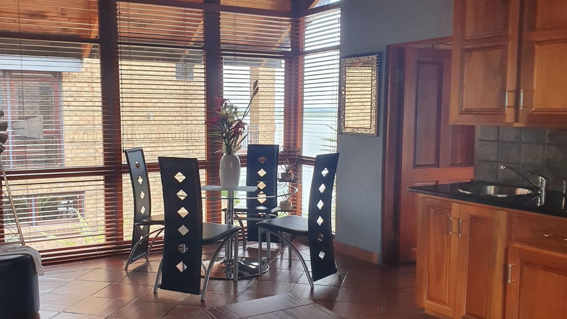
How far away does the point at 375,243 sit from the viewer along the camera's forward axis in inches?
185

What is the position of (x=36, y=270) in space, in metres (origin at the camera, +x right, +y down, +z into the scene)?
(-1.65, 0.74, 3.55)

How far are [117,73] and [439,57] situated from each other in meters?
2.89

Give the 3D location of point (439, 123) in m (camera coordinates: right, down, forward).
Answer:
(1.38, -0.31, 4.70)

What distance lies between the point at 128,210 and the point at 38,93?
1318 millimetres

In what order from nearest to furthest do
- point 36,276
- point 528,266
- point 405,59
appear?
1. point 528,266
2. point 36,276
3. point 405,59

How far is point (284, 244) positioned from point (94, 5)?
112 inches

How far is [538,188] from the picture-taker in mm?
3258

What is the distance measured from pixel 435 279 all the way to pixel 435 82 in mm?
1959

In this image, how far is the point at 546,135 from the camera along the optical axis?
132 inches

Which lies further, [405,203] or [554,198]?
[405,203]

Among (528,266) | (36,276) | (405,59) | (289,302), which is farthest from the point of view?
(405,59)

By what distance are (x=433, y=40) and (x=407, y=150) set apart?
3.23 feet

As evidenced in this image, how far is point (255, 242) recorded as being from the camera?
17.9 feet

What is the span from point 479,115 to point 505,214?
71 centimetres

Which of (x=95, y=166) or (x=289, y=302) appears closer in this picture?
(x=289, y=302)

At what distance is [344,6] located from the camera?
194 inches

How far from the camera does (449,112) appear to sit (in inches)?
146

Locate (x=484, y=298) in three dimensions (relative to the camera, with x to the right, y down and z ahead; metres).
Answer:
(1.17, 0.80, 3.09)

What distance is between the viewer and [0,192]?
14.8 feet

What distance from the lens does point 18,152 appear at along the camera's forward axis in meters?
4.57

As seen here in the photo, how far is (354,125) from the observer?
4.84 metres
